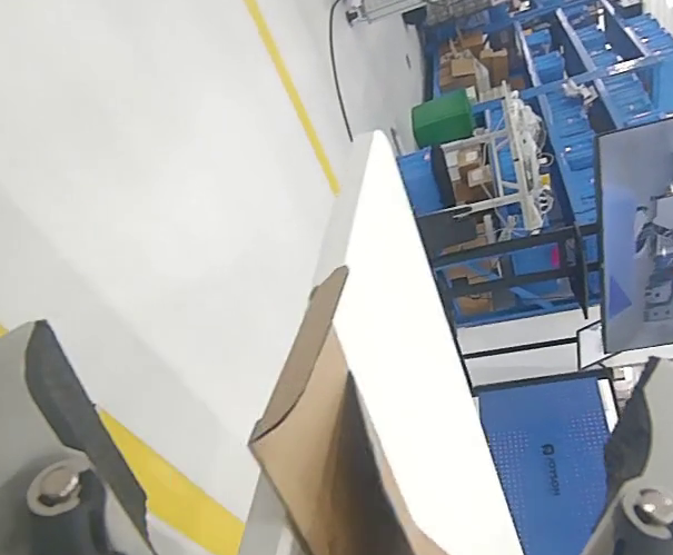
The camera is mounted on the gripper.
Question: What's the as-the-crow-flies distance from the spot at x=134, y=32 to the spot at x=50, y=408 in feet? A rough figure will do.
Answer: ~4 ft

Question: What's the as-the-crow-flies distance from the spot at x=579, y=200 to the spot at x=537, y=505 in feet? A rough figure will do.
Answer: ~7 ft

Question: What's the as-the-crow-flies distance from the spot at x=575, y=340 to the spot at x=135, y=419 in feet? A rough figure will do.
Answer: ~10 ft

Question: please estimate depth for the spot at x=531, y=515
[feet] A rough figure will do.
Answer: ~11 ft

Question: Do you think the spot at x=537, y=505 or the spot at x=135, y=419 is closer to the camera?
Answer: the spot at x=135, y=419

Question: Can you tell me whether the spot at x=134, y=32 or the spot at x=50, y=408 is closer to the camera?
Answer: the spot at x=50, y=408

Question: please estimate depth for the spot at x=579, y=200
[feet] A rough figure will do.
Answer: ~11 ft

